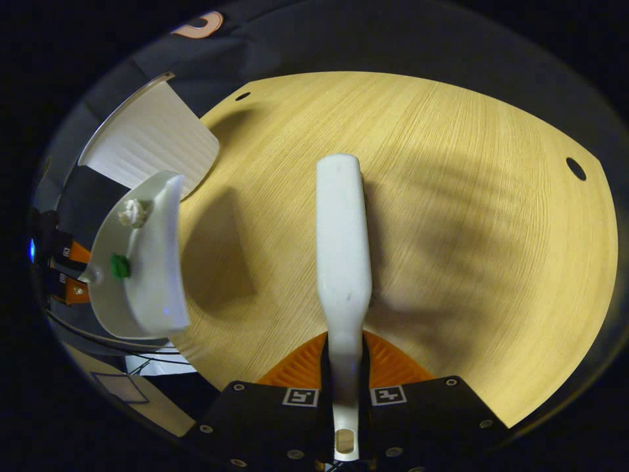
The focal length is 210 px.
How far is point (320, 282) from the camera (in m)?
0.111
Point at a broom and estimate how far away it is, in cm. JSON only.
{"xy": [343, 236], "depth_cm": 11.5}
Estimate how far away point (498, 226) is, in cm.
16.0
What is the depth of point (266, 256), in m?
0.206
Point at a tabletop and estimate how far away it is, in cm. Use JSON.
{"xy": [474, 229], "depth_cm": 16.6}
